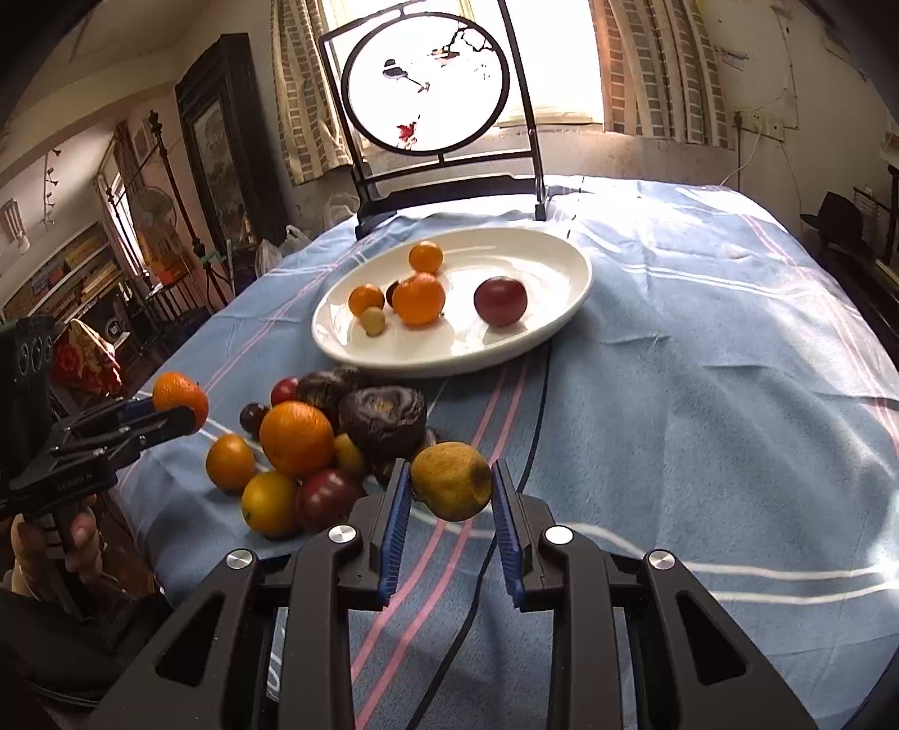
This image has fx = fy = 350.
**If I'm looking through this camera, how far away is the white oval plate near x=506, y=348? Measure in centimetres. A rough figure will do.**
21 centimetres

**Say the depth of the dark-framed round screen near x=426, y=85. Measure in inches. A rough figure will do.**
17 inches

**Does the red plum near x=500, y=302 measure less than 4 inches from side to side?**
yes

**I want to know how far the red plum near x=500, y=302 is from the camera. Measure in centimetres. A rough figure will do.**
25 centimetres

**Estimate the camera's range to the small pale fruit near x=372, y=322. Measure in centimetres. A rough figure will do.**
30 centimetres

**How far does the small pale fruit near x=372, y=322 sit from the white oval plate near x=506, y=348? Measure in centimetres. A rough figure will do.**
14 centimetres

